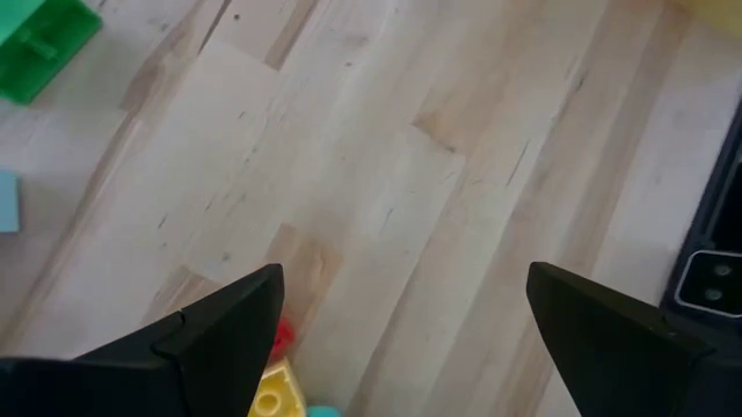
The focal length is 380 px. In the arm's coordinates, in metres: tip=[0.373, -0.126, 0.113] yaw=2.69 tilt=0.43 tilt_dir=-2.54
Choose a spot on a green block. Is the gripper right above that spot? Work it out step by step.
Green block: at (48, 27)
Where the gripper would land: (346, 246)
Gap right in the picture: about -0.153 m
Gap up in the picture: about 0.115 m
Picture right, in the arm's axes = (cos(yaw), sin(yaw)) = (cos(2.69), sin(2.69)) = (-0.900, 0.436)
Picture up, in the arm's axes = (-sin(yaw), cos(yaw)) = (-0.436, -0.900)
Move = gap right * picture right + gap up * picture up = -0.153 * (-0.900, 0.436) + 0.115 * (-0.436, -0.900) = (0.088, -0.170) m
Target = tip + move = (0.373, -0.126) + (0.088, -0.170) = (0.461, -0.296) m
Distance to move = sqrt(0.088^2 + (-0.170)^2) = 0.191 m
Lined up (within 0.02 m)? 0.191 >= 0.02, so no
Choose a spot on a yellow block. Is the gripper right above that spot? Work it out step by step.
Yellow block: at (279, 399)
Where the gripper would land: (346, 246)
Gap right in the picture: about -0.040 m
Gap up in the picture: about -0.080 m
Picture right, in the arm's axes = (cos(yaw), sin(yaw)) = (cos(2.69), sin(2.69)) = (-0.900, 0.436)
Picture up, in the arm's axes = (-sin(yaw), cos(yaw)) = (-0.436, -0.900)
Move = gap right * picture right + gap up * picture up = -0.040 * (-0.900, 0.436) + (-0.080) * (-0.436, -0.900) = (0.071, 0.055) m
Target = tip + move = (0.373, -0.126) + (0.071, 0.055) = (0.444, -0.071) m
Distance to move = sqrt(0.071^2 + 0.055^2) = 0.090 m
Lined up (within 0.02 m)? 0.090 >= 0.02, so no
